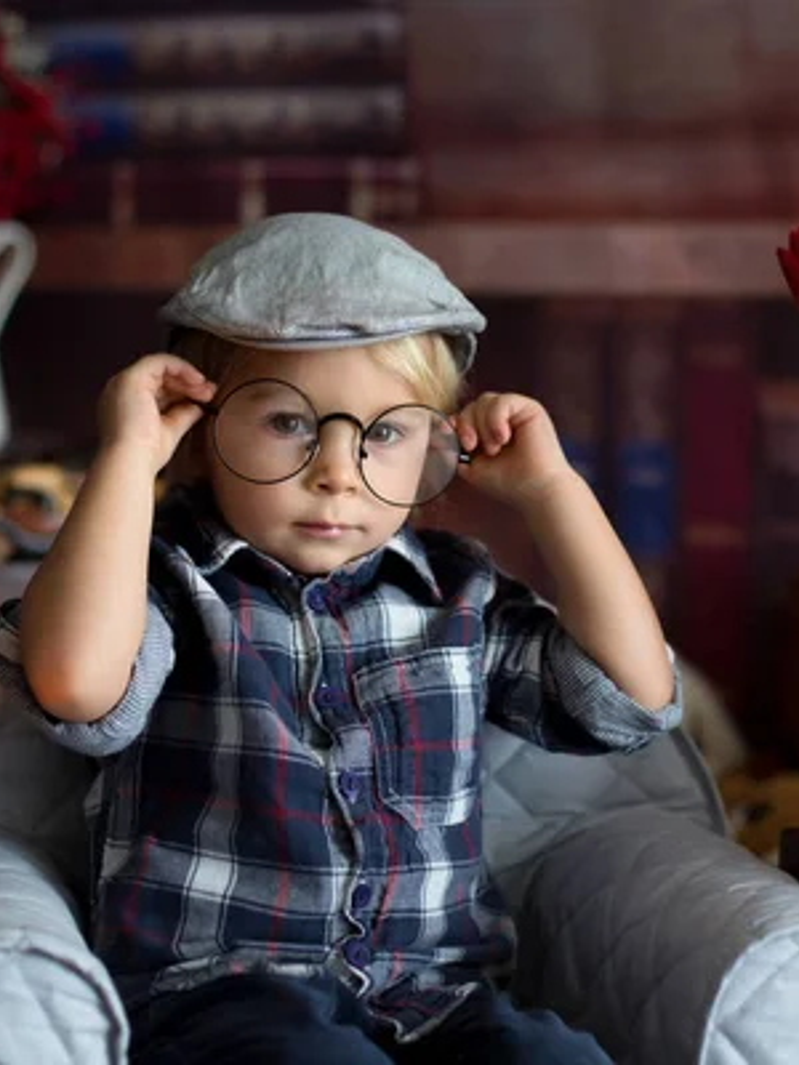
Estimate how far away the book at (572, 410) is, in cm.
273.6
